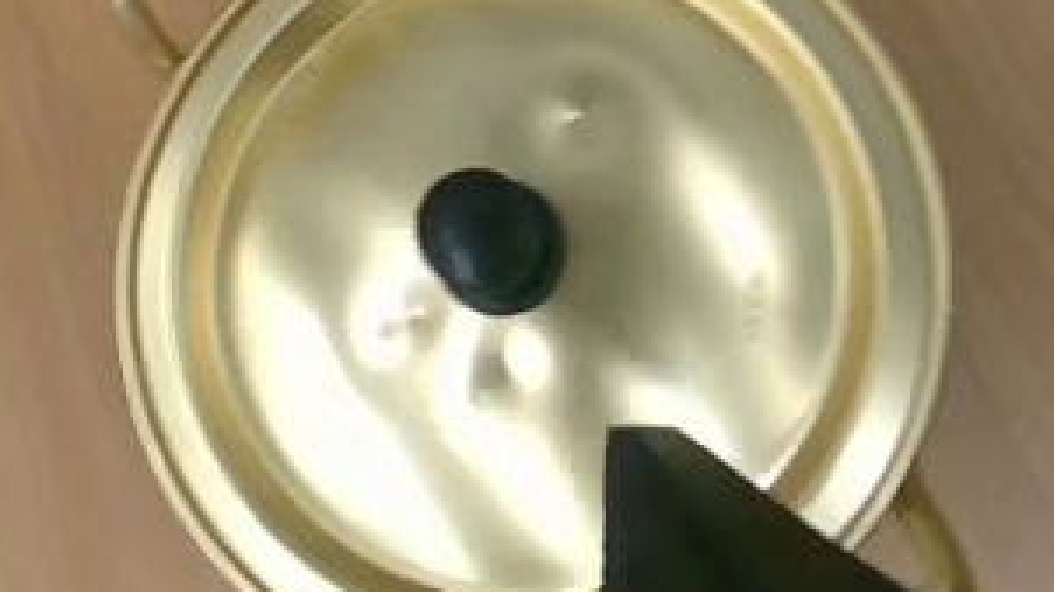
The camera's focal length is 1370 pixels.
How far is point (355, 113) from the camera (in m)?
0.307
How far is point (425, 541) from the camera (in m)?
0.282
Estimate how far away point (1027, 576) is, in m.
0.301
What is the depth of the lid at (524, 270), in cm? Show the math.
Real span ≈ 17.2 cm
Edge pixels: (164, 485), (881, 59)
Span in the image = √((881 − 164)² + (485 − 59)²) = 834 px
Depth = focal length × real span ÷ span in the image = 1370 × 17.2 ÷ 834 = 28.3 cm
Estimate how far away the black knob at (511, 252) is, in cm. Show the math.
Real span ≈ 3.0 cm
Edge pixels: (422, 208), (560, 277)
Span in the image = √((560 − 422)² + (277 − 208)²) = 154 px
Depth = focal length × real span ÷ span in the image = 1370 × 3.0 ÷ 154 = 26.7 cm
